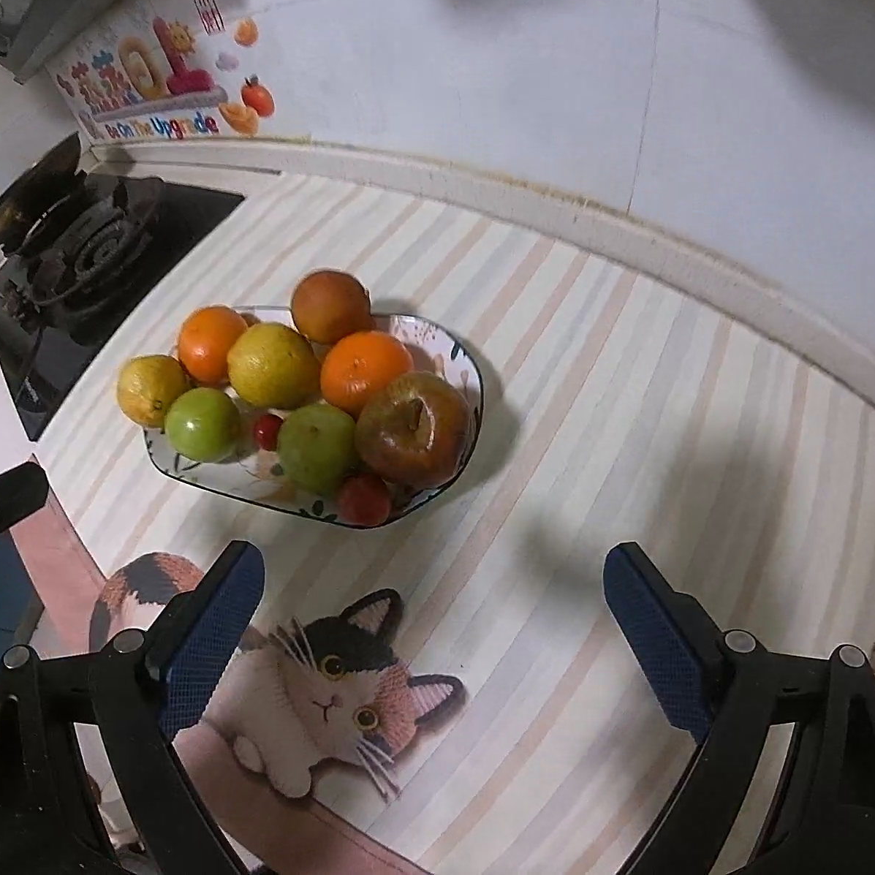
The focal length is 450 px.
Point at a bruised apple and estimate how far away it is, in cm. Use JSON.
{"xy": [412, 427], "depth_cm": 23.4}
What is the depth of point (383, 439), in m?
0.24
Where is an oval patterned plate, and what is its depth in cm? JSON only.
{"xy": [250, 477], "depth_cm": 30.0}
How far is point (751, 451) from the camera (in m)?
0.27
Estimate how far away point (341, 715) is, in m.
0.23
